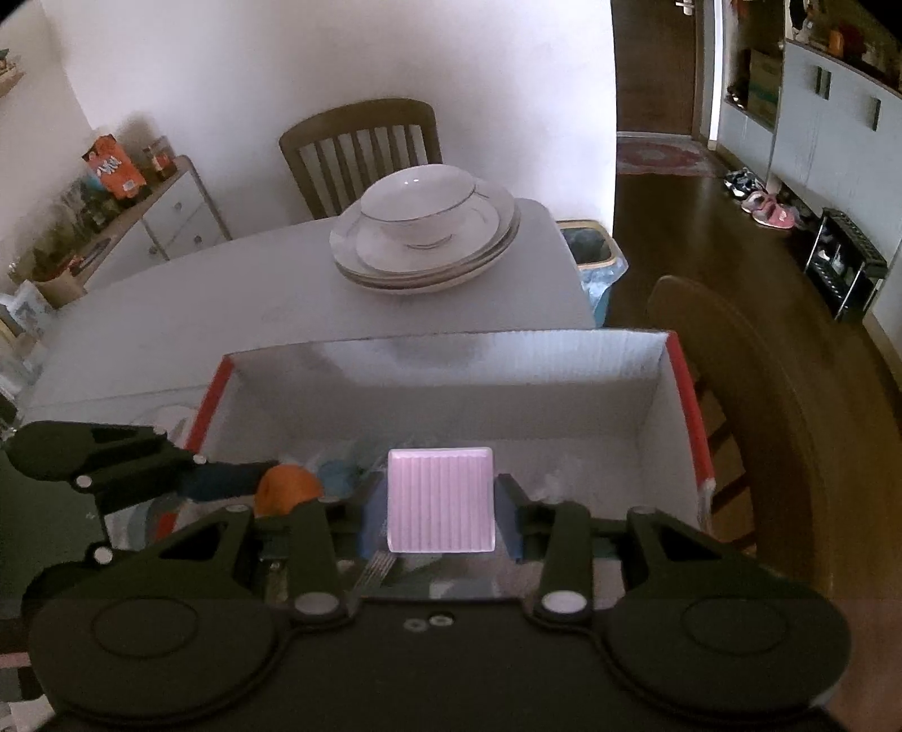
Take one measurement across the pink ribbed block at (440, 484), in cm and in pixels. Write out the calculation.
Actual span ≈ 3.8 cm
Edges: (440, 448), (441, 553)
Apparent span = √((441 − 440)² + (553 − 448)²) = 105 px
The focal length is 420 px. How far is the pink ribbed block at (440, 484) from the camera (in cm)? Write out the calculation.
Distance from the camera = focal length × actual span ÷ apparent span = 420 × 3.8 ÷ 105 = 15.2 cm
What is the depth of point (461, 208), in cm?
36.1
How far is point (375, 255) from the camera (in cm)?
41.5
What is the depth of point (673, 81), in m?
1.89
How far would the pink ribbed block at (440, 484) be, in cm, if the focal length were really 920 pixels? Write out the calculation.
Distance from the camera = focal length × actual span ÷ apparent span = 920 × 3.8 ÷ 105 = 33.3 cm
